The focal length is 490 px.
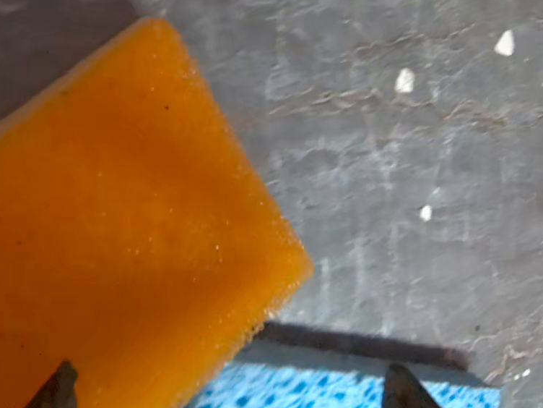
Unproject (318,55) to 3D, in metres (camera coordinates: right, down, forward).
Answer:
(0.013, -0.040, 0.136)

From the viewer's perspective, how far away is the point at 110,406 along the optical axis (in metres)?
0.10

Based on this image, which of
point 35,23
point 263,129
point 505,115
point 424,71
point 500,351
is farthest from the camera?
point 500,351

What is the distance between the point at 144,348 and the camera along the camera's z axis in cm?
10.5

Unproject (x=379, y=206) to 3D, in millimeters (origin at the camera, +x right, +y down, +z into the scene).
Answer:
(34, 0, 162)

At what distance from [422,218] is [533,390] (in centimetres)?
10.6

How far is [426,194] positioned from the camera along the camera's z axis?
0.562 ft

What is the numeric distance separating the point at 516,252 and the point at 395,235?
6.6 centimetres

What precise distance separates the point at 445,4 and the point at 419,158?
0.156ft

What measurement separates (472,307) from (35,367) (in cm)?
15.7

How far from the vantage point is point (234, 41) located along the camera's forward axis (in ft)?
0.40

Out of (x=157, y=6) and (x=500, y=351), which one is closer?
(x=157, y=6)

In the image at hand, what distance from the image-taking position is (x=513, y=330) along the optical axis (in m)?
0.21

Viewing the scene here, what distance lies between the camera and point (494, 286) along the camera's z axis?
0.661 feet

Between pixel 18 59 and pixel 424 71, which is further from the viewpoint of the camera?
pixel 424 71

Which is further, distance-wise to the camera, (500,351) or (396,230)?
(500,351)

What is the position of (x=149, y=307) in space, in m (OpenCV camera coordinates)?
(-0.026, 0.019, 0.104)

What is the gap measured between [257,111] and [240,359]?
6.0 cm

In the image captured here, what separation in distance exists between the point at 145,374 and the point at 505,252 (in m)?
0.15

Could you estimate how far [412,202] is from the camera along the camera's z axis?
0.555 feet

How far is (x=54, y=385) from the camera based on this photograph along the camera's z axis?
0.09 meters

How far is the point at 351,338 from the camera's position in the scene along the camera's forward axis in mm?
169

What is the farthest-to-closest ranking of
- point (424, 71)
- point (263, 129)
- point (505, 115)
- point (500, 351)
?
point (500, 351) → point (505, 115) → point (424, 71) → point (263, 129)
